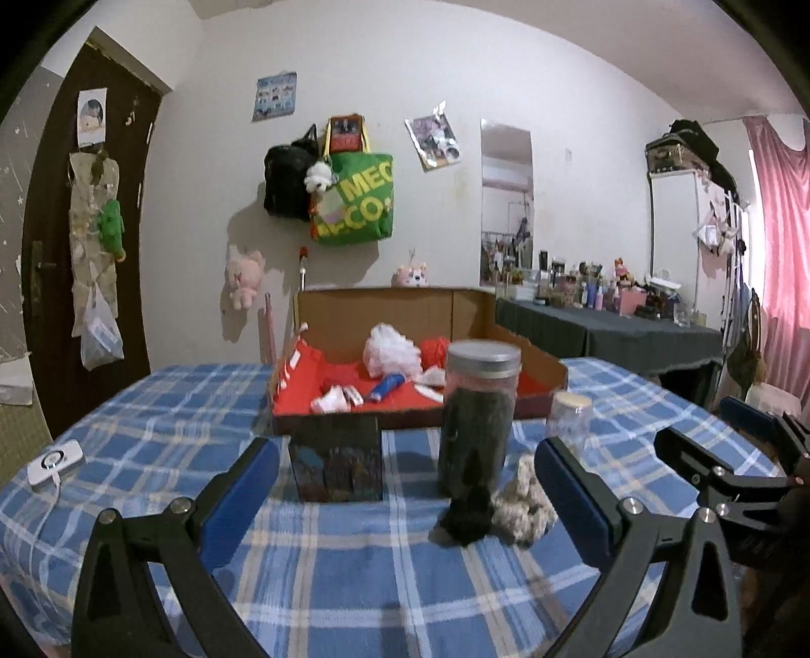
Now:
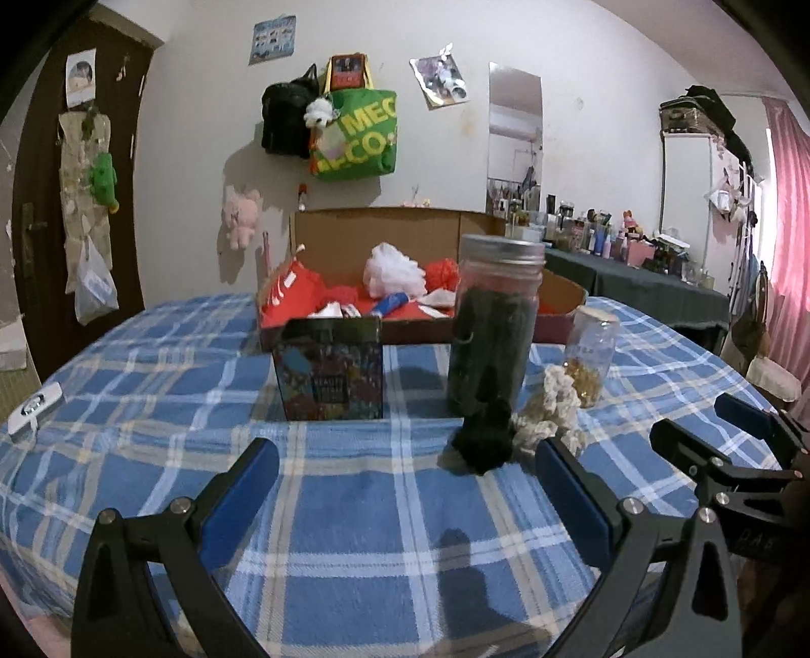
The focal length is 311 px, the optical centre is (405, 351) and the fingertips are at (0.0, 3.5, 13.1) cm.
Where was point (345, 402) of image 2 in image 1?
[351, 489]
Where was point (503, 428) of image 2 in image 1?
[483, 510]
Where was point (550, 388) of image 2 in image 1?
[523, 476]
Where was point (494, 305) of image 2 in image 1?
[476, 409]
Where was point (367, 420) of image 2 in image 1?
[369, 502]
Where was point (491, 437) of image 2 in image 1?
[471, 520]
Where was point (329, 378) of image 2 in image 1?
[337, 470]
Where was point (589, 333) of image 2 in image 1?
[565, 418]
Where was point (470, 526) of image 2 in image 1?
[454, 588]
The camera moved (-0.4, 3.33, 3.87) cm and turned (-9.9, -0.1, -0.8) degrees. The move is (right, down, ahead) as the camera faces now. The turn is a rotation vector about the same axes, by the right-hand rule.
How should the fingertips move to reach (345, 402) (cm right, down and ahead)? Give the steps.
Match in image 1: (351, 489)
Lens distortion: too large to triangulate
Depth ≈ 19.8 cm
Right of the camera = (x - centre x) · depth / focal length = (345 - 405) · 19.8 / 311 = -3.8 cm
Down from the camera = (y - centre y) · depth / focal length = (402 - 351) · 19.8 / 311 = 3.2 cm
From the fingertips = (right, down, depth) - fingertips = (-3.8, 3.2, 19.8) - (0.0, 3.5, 13.1) = (-3.8, -0.3, 6.7) cm
Would the fingertips close on that exact spot? no
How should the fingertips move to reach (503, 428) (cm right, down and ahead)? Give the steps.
Match in image 1: (483, 510)
Lens distortion: too large to triangulate
Depth ≈ 17.8 cm
Right of the camera ≈ 6.0 cm
Down from the camera ≈ 4.7 cm
From the fingertips = (right, down, depth) - fingertips = (6.0, 4.7, 17.8) - (0.0, 3.5, 13.1) = (6.0, 1.2, 4.7) cm
Would the fingertips close on that exact spot? no
